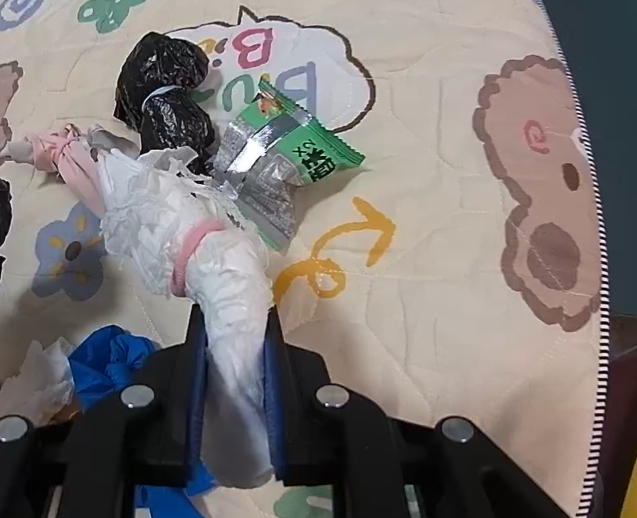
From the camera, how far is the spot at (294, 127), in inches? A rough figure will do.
9 inches
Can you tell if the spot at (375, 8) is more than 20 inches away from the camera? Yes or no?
No
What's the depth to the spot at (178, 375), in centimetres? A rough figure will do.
9 centimetres
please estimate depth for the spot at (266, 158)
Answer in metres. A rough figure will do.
0.21 metres
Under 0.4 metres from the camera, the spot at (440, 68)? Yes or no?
Yes
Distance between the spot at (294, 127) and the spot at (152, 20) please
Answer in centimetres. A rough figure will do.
21 centimetres
